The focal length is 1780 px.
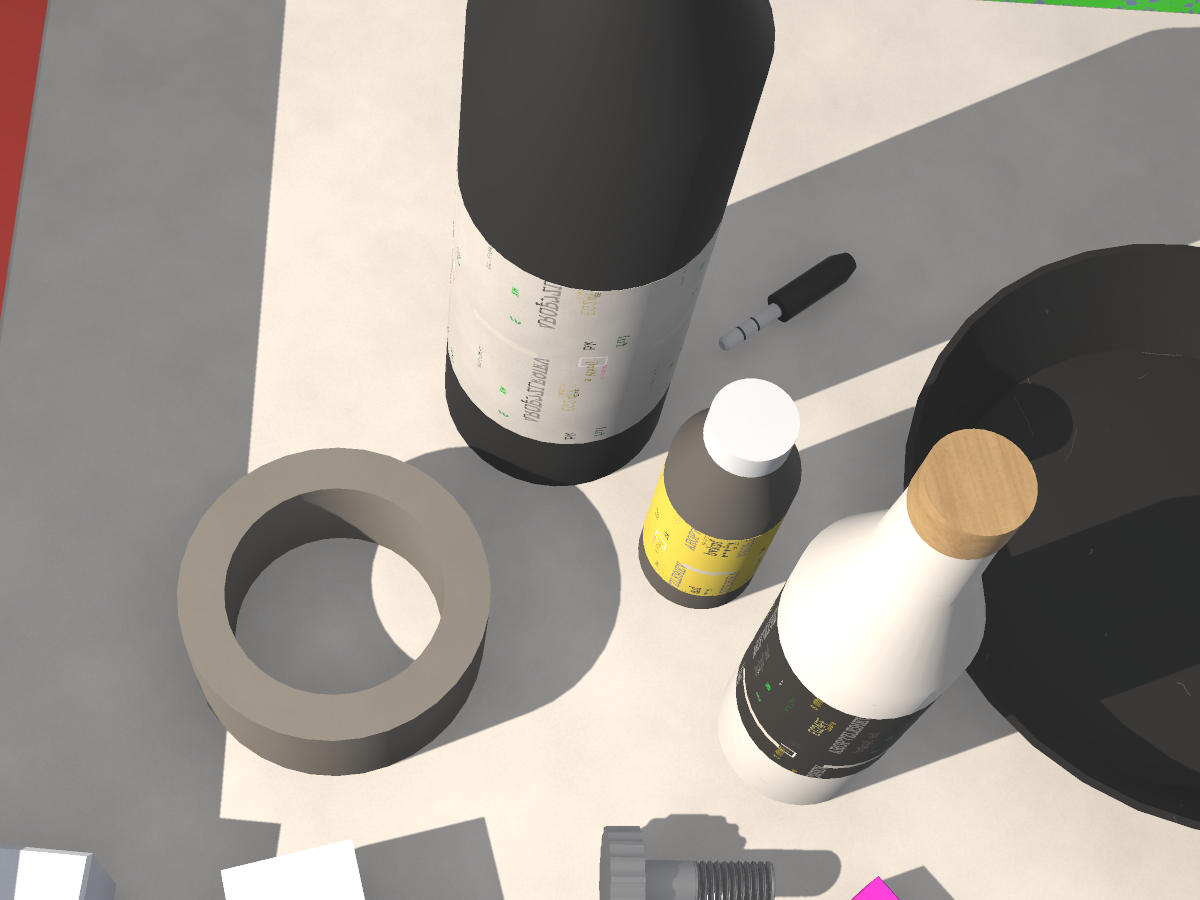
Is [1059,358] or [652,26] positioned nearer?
[652,26]

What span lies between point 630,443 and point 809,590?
167 millimetres

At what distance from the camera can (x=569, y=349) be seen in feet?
1.942

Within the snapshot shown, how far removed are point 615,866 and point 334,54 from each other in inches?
14.70

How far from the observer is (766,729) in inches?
23.72

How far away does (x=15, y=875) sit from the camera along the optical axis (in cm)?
56.1

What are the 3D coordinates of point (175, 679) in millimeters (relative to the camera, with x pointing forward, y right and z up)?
(649, -155, -84)

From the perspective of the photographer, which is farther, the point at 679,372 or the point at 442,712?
the point at 679,372

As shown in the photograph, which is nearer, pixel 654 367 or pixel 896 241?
pixel 654 367

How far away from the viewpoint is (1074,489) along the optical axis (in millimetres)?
715

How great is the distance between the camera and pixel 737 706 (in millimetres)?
625

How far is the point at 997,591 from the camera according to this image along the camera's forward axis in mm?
693

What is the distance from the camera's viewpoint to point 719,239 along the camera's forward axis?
75.1 cm

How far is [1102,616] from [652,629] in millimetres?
176

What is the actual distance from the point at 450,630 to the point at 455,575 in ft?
0.067

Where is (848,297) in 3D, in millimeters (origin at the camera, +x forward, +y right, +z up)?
(746, 104, 64)

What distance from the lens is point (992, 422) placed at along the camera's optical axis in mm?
724
